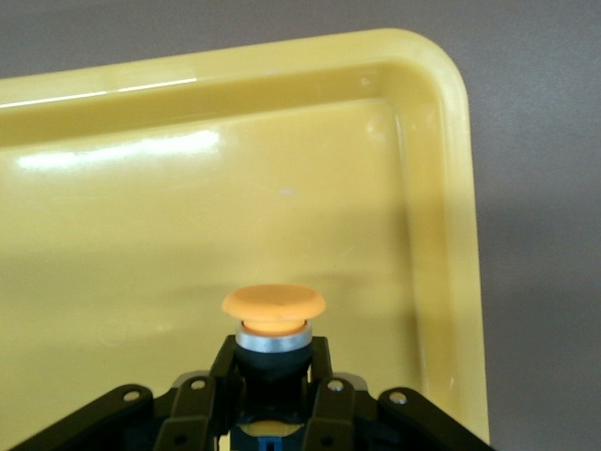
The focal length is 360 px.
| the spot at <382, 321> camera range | 8.1 in |
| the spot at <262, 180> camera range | 7.7 in |
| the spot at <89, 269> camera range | 7.8 in |
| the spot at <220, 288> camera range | 8.0 in |
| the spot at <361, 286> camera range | 8.0 in |
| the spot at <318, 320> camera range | 8.1 in |
